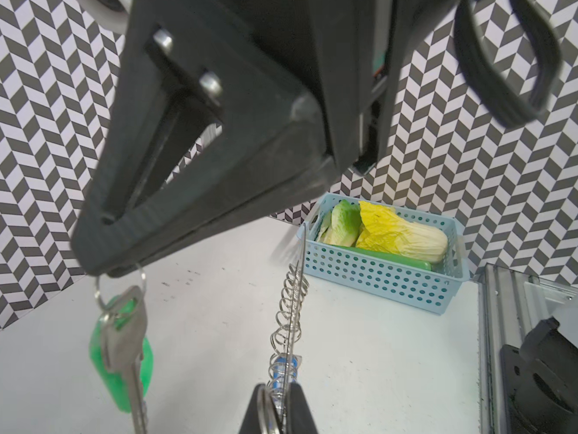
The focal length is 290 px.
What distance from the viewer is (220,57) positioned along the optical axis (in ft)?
0.22

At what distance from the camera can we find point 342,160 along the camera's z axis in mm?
87

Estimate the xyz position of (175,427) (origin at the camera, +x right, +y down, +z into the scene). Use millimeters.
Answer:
(-141, 242, 339)

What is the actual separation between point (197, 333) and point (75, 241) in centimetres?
40.5

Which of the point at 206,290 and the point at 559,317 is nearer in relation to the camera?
the point at 559,317

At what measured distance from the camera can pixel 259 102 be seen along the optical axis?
0.06 m

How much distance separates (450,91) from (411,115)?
0.07 metres

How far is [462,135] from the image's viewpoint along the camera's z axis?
553mm

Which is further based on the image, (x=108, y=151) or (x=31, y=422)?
(x=31, y=422)

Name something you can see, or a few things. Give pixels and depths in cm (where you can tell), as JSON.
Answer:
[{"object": "bright green tag", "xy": [148, 368]}, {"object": "light blue basket", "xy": [381, 279], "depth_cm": 51.8}, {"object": "keys", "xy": [123, 343]}]

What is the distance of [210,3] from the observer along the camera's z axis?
6.8 cm

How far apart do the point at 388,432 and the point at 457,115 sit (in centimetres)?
48.4

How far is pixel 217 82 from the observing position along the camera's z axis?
0.07 metres

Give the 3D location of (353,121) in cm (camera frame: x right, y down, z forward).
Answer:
(1.5, -2.1, 7.2)

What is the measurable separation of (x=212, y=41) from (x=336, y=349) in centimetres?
45.1

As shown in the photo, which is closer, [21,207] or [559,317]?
[559,317]

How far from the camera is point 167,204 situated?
0.08 m

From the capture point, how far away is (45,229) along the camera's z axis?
0.45 m
